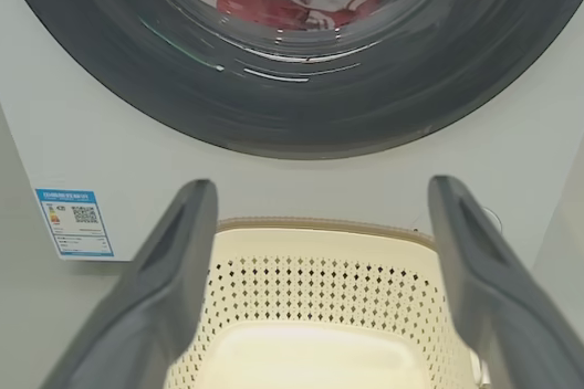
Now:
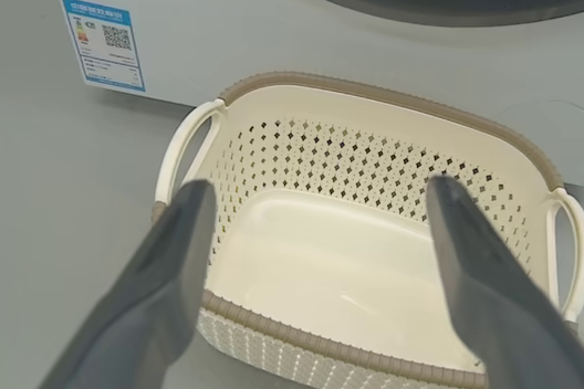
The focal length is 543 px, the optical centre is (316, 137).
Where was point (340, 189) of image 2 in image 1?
[295, 312]
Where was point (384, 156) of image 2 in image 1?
[326, 275]
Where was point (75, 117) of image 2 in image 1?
[53, 291]
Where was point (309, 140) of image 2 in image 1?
[260, 273]
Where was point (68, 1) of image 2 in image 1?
[40, 192]
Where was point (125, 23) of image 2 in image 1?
[91, 202]
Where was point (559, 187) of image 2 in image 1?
hidden
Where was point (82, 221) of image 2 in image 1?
hidden
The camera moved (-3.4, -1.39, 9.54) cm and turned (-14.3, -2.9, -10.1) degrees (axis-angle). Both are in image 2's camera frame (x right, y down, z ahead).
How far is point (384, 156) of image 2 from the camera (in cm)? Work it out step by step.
Match in image 1: (326, 275)
Lens distortion: small
Corrected for the turn = (326, 275) rotated by (14.3, 2.9, 10.1) degrees = (341, 139)
Disparity in x = 341 − 384 = -43 px
Pixels from centre = 341 − 316 = 25 px
Depth = (focal length × move right − pixels from centre × move ahead) / disparity = (543 × (-3.4) − 25 × 9.54) / (-43) = (-1846.2 − 238.5) / (-43) = -2084.7 / (-43) = 48.5 cm
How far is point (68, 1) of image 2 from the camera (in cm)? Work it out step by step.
Match in image 1: (40, 192)
Lens distortion: small
Corrected for the turn = (40, 192) rotated by (14.3, 2.9, 10.1) degrees = (76, 10)
Disparity in y = 10 − 1 = 9 px, too small to triangulate
Estimated depth ≈ 48.1 cm
